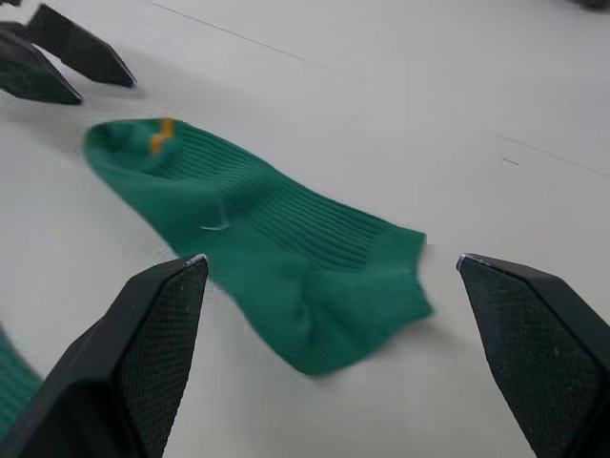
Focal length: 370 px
distance camera point (554, 406)
No need to be exact. Spell it out.
Sixty-five millimetres.

What distance is point (543, 282) from the camera at? No need to be exact. Spell it out.
Seventy-four millimetres.

Are the camera and point (170, 393) separated by more than 60 millimetres? Write 1 for yes and 0 for no.
1

Point (150, 393) is how far from the camera? No need to be exact. Spell it out.
Sixty-five millimetres.

Is it the case that point (144, 386) is closer to the camera than point (337, 322)? Write 1 for yes and 0 for no.
1

Measure the straight-line distance from point (337, 322) to point (543, 282). No need to be exact. Spell it out.
Ninety-one millimetres.

Say how far point (150, 393) is from point (348, 79). No need to be exact. Spell it out.
Two hundred eighty-five millimetres.

